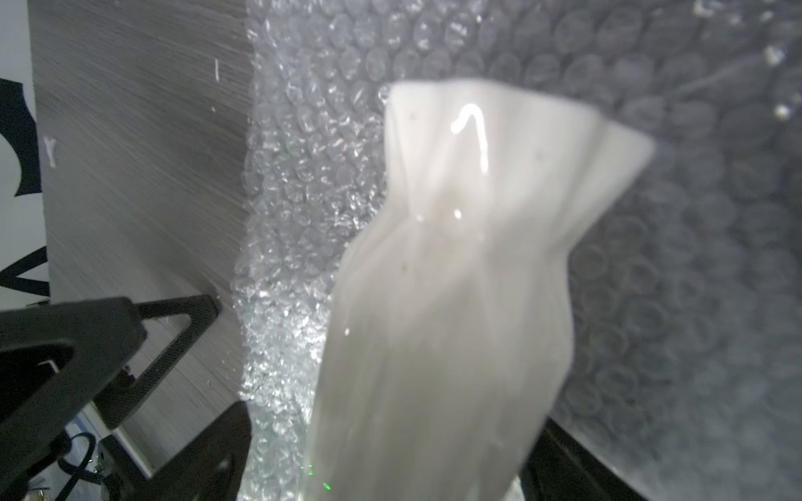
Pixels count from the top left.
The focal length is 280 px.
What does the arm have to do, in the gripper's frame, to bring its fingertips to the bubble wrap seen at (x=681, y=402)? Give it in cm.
The fingertips need to go 8.3 centimetres right, 1.6 centimetres up and 0.8 centimetres back.
